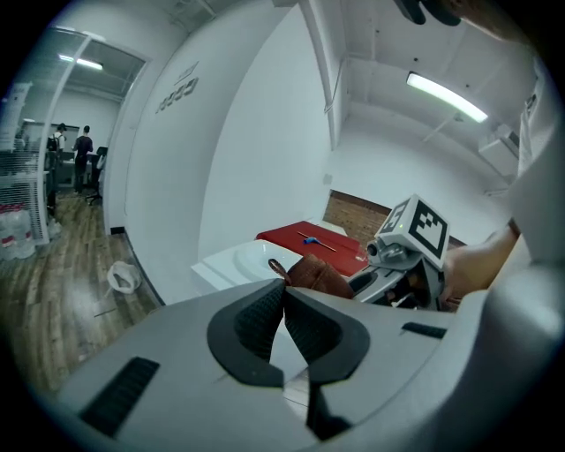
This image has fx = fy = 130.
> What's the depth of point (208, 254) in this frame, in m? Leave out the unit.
0.472
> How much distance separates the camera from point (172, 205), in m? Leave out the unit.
0.466
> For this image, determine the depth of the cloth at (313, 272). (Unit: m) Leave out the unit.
0.147
